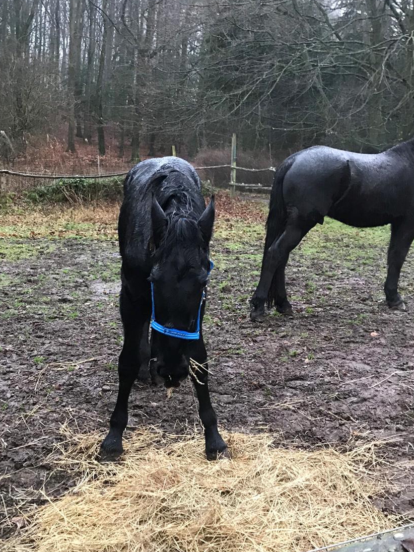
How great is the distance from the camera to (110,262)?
29.5 feet

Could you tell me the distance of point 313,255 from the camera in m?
10.2

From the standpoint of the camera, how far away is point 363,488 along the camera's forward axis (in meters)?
3.08

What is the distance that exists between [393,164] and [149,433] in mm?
4766

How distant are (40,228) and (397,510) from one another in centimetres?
1073

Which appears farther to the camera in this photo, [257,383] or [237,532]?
[257,383]

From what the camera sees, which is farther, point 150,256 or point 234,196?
point 234,196

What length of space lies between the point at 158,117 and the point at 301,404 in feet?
64.1

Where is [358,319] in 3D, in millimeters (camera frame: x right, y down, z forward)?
(1800, 518, 6494)

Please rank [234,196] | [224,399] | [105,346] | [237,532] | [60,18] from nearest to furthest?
[237,532], [224,399], [105,346], [234,196], [60,18]

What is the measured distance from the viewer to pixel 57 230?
473 inches

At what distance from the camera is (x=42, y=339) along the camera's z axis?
536 cm

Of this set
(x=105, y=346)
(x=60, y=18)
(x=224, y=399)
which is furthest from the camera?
(x=60, y=18)

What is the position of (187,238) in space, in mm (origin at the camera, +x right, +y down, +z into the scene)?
(-95, -180, 2654)

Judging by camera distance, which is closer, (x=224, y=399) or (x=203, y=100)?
(x=224, y=399)

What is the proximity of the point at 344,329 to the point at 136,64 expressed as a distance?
19536 mm

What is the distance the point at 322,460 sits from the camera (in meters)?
3.35

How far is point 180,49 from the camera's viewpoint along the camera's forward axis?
22.0 meters

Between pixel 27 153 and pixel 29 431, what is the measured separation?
53.0 feet

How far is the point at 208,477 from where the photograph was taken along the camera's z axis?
3.02 metres

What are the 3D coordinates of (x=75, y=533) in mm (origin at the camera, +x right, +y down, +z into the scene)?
(-636, 1242, 2527)

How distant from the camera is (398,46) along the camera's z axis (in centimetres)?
1689

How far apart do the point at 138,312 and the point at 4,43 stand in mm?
22749
